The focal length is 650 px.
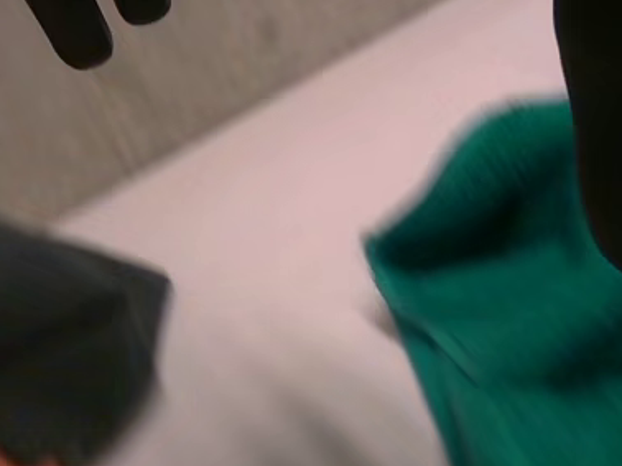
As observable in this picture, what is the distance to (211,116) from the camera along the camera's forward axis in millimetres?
735

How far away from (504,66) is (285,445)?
0.39m

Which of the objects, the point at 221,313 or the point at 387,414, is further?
the point at 221,313

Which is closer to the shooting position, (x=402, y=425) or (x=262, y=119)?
(x=402, y=425)

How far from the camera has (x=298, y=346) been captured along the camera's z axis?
0.33 metres

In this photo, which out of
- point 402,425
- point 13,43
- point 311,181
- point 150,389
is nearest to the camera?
point 402,425

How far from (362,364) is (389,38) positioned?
1.926 ft

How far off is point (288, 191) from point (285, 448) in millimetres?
250

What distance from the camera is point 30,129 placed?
0.64 m

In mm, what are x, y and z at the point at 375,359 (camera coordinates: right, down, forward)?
(30, 58, 303)

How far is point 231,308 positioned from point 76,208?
0.36 metres

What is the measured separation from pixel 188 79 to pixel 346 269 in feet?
1.37

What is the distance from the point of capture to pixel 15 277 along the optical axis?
0.887 feet

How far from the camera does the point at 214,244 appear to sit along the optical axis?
0.47 metres

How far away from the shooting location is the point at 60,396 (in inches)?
10.76

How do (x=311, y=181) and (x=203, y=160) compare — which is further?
(x=203, y=160)

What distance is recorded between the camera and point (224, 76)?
0.73 metres

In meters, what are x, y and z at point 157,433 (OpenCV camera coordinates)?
(-0.074, 0.097, 0.321)

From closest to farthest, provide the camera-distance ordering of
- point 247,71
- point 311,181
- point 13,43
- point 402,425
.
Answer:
point 402,425 < point 311,181 < point 13,43 < point 247,71

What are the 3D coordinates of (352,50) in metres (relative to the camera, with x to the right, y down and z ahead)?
(0.054, -0.234, 0.809)

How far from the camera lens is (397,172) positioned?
0.45m

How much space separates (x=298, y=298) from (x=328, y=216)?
0.09 meters

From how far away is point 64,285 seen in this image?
0.28 metres
